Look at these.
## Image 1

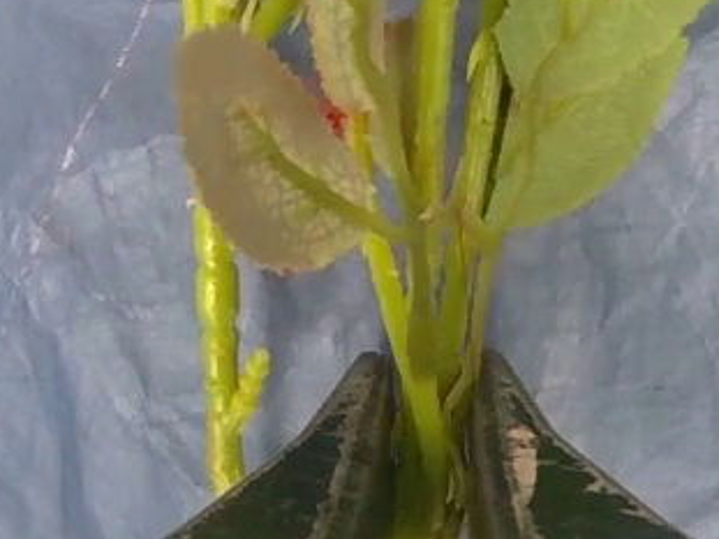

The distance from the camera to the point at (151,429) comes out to 163 mm.
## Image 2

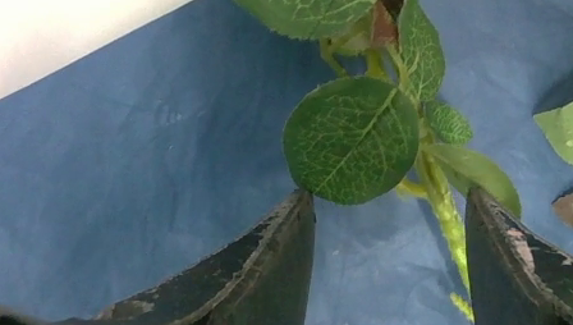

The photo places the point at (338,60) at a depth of 153 mm.
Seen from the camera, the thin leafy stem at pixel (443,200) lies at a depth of 160 mm.
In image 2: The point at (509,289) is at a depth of 87 mm.
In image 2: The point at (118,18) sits 157 mm from the camera.
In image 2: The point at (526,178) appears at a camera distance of 180 mm.
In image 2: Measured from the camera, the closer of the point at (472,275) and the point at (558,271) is the point at (558,271).
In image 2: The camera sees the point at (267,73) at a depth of 155 mm.
